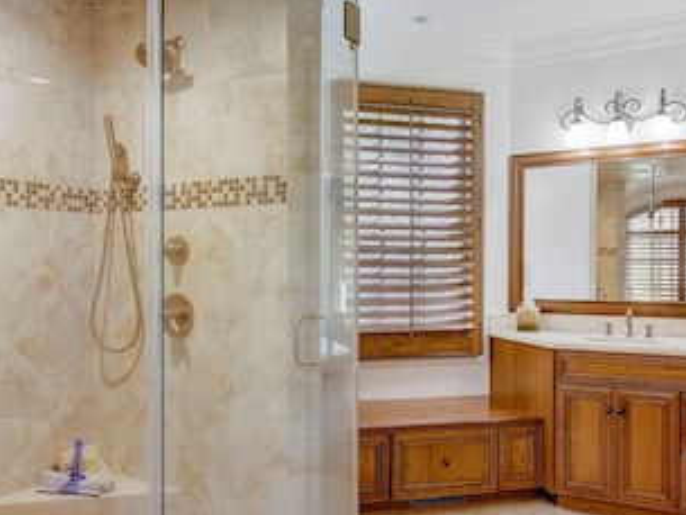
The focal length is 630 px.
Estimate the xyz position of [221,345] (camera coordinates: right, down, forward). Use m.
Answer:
(-0.42, 0.31, 2.18)

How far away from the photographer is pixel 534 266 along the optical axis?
3.89 metres

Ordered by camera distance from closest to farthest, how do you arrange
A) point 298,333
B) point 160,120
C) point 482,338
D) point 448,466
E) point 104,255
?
point 160,120 → point 298,333 → point 104,255 → point 448,466 → point 482,338

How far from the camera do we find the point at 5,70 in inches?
96.0

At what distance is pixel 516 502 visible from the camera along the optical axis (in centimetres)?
338

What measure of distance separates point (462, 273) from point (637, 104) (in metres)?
1.39

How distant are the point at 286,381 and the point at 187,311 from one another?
1.36ft

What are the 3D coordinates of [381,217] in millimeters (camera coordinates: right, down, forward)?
(225, -228, 3648)

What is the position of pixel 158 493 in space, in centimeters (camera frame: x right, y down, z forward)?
(-51, 66, 175)

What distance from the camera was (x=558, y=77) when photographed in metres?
3.86

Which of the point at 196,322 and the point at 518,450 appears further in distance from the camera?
the point at 518,450

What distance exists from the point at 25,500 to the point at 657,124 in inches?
142

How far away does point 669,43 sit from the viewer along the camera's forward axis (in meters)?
3.55

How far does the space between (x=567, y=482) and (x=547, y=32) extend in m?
2.56

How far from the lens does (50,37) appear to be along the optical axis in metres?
2.54

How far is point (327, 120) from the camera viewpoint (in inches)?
86.8

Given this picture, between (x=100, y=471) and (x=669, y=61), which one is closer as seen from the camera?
(x=100, y=471)

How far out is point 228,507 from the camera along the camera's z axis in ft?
7.09

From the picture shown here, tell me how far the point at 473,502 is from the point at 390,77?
2465 mm

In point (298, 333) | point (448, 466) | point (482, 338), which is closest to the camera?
point (298, 333)

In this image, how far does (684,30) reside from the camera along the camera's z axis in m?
3.50

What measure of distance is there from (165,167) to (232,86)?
48cm

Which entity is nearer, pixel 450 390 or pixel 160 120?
pixel 160 120
